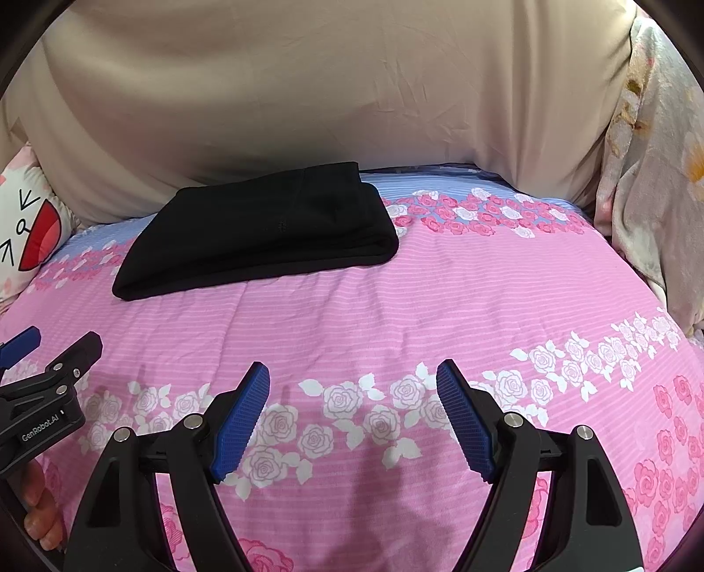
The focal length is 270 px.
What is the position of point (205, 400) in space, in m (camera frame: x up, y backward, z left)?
(-0.068, -0.148, 0.096)

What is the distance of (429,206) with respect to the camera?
362 mm

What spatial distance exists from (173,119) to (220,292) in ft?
0.93

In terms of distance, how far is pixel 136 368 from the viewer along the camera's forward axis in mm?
161

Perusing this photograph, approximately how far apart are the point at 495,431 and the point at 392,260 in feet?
0.71

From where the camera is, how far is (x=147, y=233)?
233 mm

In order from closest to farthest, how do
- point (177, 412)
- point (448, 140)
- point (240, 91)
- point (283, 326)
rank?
1. point (177, 412)
2. point (283, 326)
3. point (240, 91)
4. point (448, 140)

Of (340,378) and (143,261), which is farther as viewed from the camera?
(143,261)

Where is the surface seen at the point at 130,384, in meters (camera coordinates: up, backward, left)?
(-0.070, -0.150, 0.174)

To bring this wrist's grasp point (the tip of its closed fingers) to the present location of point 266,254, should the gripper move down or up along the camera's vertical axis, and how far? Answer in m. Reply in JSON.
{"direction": "up", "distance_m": 0.071}

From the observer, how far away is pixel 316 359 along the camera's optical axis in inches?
6.87

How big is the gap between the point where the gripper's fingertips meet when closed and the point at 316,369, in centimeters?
4.8

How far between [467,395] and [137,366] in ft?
0.75

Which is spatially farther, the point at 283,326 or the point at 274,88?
the point at 274,88

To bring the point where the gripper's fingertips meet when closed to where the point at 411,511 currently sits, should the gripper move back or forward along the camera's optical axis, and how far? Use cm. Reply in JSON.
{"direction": "back", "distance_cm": 2.6}

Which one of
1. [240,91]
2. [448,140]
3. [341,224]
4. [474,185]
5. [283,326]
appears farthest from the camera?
[474,185]

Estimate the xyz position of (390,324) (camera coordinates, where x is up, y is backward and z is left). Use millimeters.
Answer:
(-21, -201, -27)

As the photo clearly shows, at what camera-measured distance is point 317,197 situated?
249 millimetres

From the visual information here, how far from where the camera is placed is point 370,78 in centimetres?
26.6

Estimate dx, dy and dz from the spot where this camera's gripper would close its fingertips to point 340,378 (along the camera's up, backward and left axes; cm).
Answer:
(-1.5, -3.4, 0.9)

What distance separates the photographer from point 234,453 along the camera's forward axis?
0.237ft

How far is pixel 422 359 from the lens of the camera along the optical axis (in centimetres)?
17.6

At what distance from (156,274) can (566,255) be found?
19.16 inches

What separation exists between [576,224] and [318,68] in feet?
1.55

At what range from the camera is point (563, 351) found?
0.17 meters

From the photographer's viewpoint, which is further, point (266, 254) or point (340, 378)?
point (266, 254)

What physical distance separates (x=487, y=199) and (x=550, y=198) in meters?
0.18
